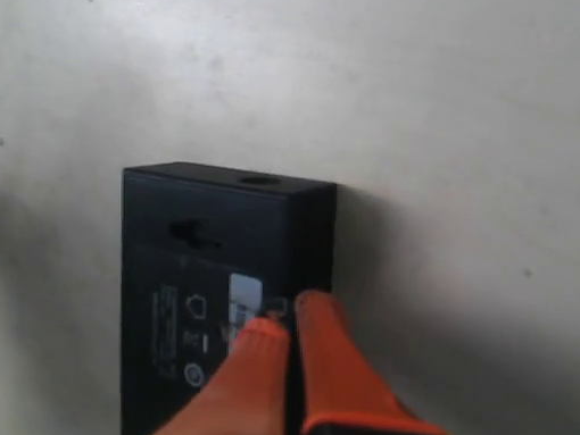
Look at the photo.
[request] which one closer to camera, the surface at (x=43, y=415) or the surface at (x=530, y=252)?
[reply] surface at (x=530, y=252)
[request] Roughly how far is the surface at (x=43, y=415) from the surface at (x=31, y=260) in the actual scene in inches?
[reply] 2.4
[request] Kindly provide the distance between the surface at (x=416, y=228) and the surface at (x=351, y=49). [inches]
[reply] 1.8
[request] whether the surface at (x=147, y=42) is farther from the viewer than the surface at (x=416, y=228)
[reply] yes
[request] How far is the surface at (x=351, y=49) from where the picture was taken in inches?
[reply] 5.2
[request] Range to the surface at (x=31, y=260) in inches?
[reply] 8.5
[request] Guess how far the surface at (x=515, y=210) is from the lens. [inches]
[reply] 4.7
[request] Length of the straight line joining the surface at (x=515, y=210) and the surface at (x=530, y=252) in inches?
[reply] 0.4
